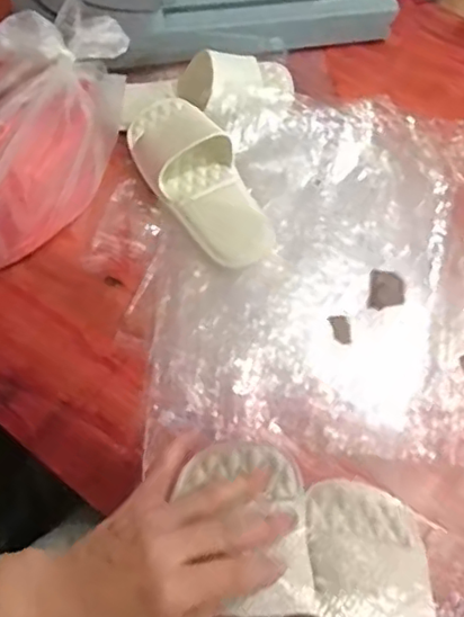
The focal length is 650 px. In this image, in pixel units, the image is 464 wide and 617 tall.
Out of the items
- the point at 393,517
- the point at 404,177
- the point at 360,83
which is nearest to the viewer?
the point at 393,517

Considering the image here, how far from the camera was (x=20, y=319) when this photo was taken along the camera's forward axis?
2.192ft

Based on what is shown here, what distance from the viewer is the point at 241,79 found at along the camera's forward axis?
81.0cm

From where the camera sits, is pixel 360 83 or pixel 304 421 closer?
pixel 304 421

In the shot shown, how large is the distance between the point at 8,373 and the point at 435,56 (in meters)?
0.73

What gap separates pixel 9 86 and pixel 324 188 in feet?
1.22

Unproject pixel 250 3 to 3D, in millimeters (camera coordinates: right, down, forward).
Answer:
(25, -418, 871)

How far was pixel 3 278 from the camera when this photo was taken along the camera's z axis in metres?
0.67

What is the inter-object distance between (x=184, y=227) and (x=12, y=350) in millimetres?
226

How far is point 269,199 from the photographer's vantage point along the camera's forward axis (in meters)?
0.75

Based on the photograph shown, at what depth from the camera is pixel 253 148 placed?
779 millimetres

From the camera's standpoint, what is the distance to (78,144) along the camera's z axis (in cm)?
64.2

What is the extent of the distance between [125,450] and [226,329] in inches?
6.14

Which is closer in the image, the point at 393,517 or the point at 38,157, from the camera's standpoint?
the point at 393,517

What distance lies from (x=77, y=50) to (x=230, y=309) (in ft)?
1.06

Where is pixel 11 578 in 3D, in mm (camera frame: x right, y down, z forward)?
(-134, 163, 398)

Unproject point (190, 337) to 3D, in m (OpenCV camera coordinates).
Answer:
(-0.043, 0.028, 0.654)

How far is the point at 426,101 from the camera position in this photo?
0.90 metres

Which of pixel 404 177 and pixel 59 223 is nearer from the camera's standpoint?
pixel 59 223

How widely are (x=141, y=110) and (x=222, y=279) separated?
245mm

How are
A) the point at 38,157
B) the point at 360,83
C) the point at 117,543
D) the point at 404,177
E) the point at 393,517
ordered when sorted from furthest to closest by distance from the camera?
the point at 360,83 > the point at 404,177 > the point at 38,157 > the point at 393,517 > the point at 117,543

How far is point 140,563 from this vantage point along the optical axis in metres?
0.39

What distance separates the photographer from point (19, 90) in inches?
25.35
